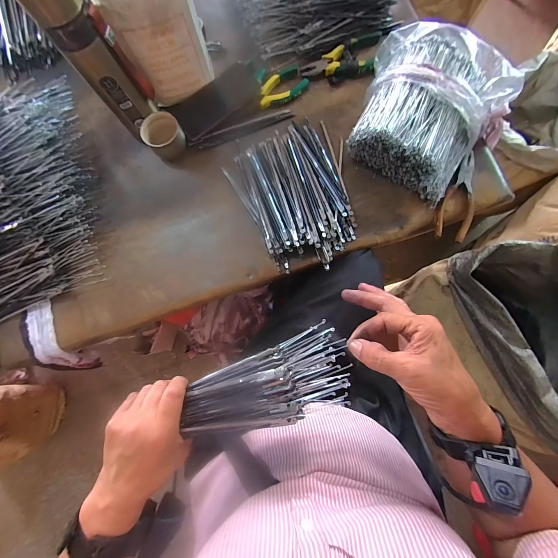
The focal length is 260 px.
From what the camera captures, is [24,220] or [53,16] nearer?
[53,16]

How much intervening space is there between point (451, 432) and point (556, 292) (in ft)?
1.862

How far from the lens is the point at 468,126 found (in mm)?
373

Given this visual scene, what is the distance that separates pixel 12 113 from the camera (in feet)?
1.281

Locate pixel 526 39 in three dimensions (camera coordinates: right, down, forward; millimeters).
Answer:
(1142, -1102, 1184)

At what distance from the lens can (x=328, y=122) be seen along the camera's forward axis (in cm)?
45.7

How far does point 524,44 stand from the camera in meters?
1.169

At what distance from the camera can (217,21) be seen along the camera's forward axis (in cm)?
52.4

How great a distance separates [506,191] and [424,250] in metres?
0.684

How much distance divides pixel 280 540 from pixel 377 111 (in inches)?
19.77

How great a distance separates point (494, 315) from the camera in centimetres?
45.3

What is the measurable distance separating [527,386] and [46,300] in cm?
81.7

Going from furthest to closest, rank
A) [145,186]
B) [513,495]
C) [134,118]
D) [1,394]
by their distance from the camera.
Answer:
1. [1,394]
2. [145,186]
3. [134,118]
4. [513,495]

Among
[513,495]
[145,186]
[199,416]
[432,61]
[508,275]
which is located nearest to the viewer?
[513,495]

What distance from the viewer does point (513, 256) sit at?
1.640 feet

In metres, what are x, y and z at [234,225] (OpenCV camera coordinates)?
(-0.074, -0.090, 0.433)

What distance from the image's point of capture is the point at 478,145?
42.6 cm

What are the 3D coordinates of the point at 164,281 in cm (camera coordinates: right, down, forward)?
(-19.4, 0.4, 43.5)

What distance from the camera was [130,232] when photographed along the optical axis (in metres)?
0.455

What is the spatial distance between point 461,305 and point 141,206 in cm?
62.6

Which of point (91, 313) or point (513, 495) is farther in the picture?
point (91, 313)

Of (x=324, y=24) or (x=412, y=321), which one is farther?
(x=324, y=24)

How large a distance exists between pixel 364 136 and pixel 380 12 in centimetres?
29.3
